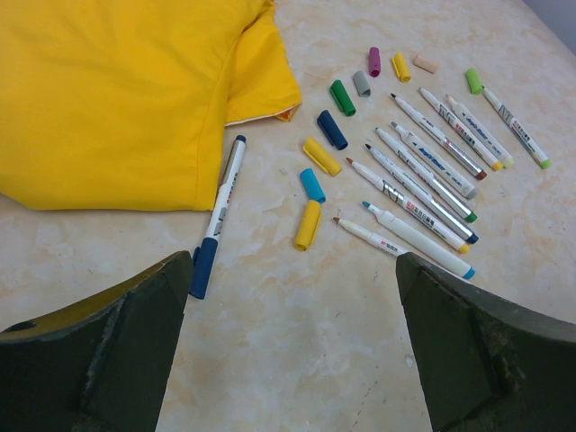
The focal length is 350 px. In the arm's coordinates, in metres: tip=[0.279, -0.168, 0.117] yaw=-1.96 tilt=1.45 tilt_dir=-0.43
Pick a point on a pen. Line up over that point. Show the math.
Pen: pixel (202, 258)
Spot straight below the gripper: (253, 327)
Error right in the image ≈ -0.038 m
Error up in the image ≈ 0.038 m
Image right, in the arm's axes = (cos(yaw), sin(yaw)) = (cos(-1.96), sin(-1.96)) = (-0.379, -0.925)
Image up, in the arm's axes = (-sin(yaw), cos(yaw)) = (0.925, -0.379)
Move = error right * image right + error up * image up = -0.038 * (-0.379, -0.925) + 0.038 * (0.925, -0.379) = (0.050, 0.021) m
Target = tip + move = (0.279, -0.168) + (0.050, 0.021) = (0.329, -0.147) m
Distance to move = sqrt(0.050^2 + 0.021^2) = 0.054 m
Lined up already (within 0.02 m)? 0.054 >= 0.02, so no
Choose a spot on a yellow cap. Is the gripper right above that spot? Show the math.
Yellow cap: pixel (310, 220)
Spot straight below the gripper: (253, 327)
Error right in the image ≈ 0.037 m
Error up in the image ≈ 0.081 m
Image right, in the arm's axes = (cos(yaw), sin(yaw)) = (cos(-1.96), sin(-1.96)) = (-0.379, -0.925)
Image up, in the arm's axes = (-sin(yaw), cos(yaw)) = (0.925, -0.379)
Move = error right * image right + error up * image up = 0.037 * (-0.379, -0.925) + 0.081 * (0.925, -0.379) = (0.061, -0.065) m
Target = tip + move = (0.279, -0.168) + (0.061, -0.065) = (0.340, -0.233) m
Distance to move = sqrt(0.061^2 + (-0.065)^2) = 0.089 m
Lined up (within 0.02 m)? 0.089 >= 0.02, so no
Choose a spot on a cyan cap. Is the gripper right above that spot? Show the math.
Cyan cap: pixel (315, 193)
Spot straight below the gripper: (253, 327)
Error right in the image ≈ 0.042 m
Error up in the image ≈ 0.109 m
Image right, in the arm's axes = (cos(yaw), sin(yaw)) = (cos(-1.96), sin(-1.96)) = (-0.379, -0.925)
Image up, in the arm's axes = (-sin(yaw), cos(yaw)) = (0.925, -0.379)
Move = error right * image right + error up * image up = 0.042 * (-0.379, -0.925) + 0.109 * (0.925, -0.379) = (0.085, -0.080) m
Target = tip + move = (0.279, -0.168) + (0.085, -0.080) = (0.364, -0.248) m
Distance to move = sqrt(0.085^2 + (-0.080)^2) = 0.117 m
Lined up (within 0.02 m)? 0.117 >= 0.02, so no
